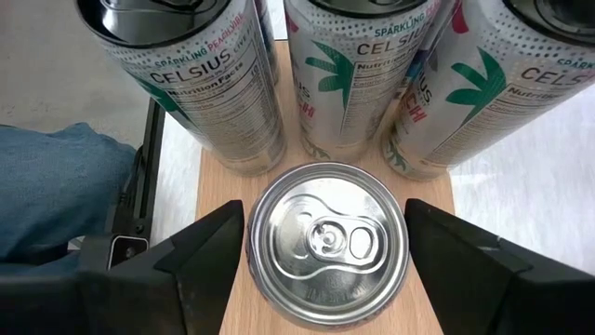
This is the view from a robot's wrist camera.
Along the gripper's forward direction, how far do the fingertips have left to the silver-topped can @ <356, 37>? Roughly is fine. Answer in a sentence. In the pointing direction, the distance still to close between the jaws and the silver-topped can @ <356, 37> is 1 centimeter.
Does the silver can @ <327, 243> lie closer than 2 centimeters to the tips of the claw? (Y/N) Y
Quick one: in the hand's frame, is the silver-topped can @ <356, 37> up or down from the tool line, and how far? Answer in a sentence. The up/down offset of the silver-topped can @ <356, 37> from the tool axis, in the end effector's frame, is 6.1 centimeters up.
